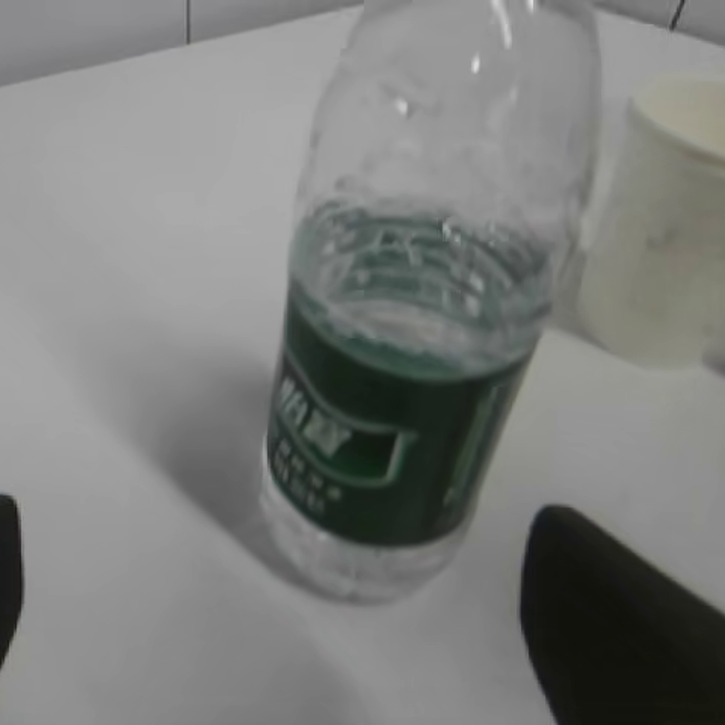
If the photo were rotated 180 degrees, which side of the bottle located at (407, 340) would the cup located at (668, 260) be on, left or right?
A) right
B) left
B) left
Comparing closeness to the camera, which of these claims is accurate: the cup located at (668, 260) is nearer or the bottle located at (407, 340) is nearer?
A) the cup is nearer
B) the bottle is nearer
B) the bottle is nearer
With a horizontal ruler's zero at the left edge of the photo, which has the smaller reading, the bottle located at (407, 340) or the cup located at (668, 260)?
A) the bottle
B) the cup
A) the bottle
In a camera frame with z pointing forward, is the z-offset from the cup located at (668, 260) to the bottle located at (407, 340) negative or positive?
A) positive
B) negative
B) negative
